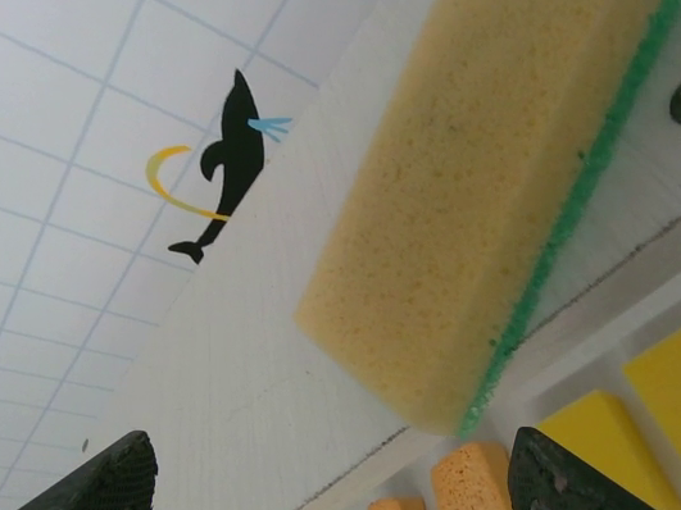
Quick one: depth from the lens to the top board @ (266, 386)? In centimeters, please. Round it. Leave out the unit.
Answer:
20
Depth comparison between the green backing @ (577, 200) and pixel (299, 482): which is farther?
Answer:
pixel (299, 482)
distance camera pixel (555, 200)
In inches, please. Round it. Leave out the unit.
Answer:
4
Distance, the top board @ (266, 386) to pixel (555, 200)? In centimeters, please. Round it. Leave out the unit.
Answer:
14
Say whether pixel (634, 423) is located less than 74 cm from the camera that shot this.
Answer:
Yes.
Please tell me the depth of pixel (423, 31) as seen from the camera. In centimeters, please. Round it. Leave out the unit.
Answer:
16
